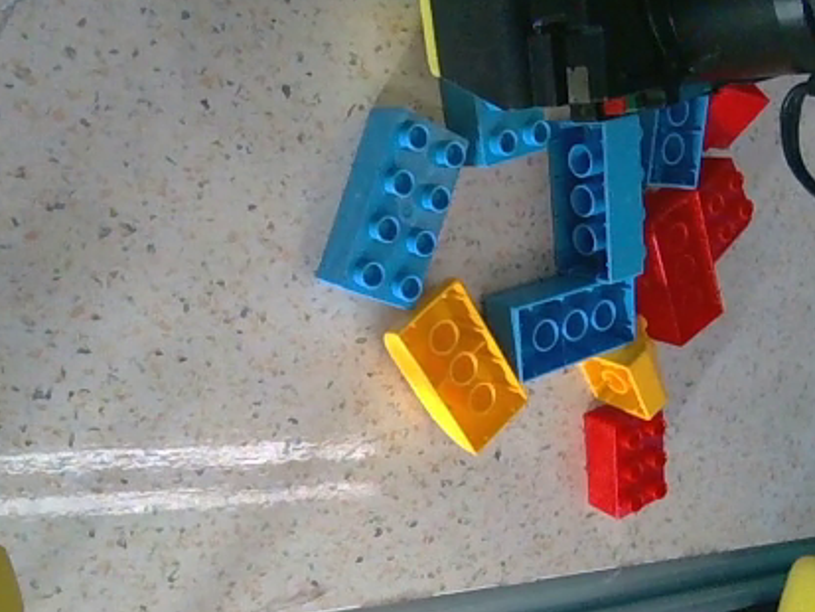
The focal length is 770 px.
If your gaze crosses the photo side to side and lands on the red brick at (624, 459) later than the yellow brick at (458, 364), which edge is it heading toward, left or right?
right

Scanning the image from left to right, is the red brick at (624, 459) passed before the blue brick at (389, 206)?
no

